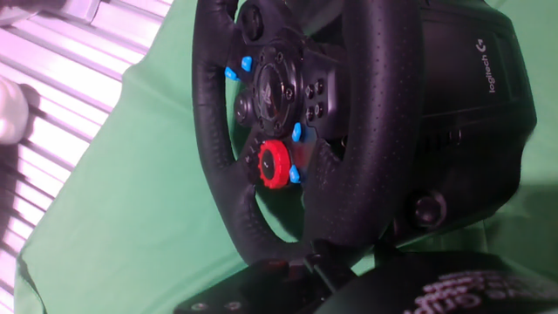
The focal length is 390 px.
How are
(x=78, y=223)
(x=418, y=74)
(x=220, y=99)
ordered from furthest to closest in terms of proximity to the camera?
(x=78, y=223)
(x=220, y=99)
(x=418, y=74)

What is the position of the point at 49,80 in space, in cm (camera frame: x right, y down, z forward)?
(-32.5, -10.8, 54.7)

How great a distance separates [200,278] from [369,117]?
1.198 feet

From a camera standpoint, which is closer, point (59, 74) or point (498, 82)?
point (498, 82)

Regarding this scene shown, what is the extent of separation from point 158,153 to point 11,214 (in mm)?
234

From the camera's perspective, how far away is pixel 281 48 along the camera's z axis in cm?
22.1

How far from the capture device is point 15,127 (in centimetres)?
52.9

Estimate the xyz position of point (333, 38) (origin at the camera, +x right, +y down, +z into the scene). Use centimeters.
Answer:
(3.3, -8.1, 26.9)

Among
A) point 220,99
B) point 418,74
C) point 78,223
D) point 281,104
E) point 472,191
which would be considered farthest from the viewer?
point 78,223

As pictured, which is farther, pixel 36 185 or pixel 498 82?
pixel 36 185

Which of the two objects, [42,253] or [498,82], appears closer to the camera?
[498,82]

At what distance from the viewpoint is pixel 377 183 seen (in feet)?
0.54

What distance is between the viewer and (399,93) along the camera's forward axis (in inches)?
6.44

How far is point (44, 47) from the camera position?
55.4cm

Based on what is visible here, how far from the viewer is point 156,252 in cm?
47.9

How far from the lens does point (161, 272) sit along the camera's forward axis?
475 mm

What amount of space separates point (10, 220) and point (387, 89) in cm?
57.1

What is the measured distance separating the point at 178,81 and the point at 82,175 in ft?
0.58

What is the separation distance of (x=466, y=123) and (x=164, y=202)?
1.160 ft

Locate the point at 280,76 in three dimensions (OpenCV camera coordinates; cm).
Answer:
(-0.2, -4.6, 22.2)

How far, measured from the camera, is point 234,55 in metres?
0.28

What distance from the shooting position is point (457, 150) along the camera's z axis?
271 millimetres

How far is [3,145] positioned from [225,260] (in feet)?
1.19
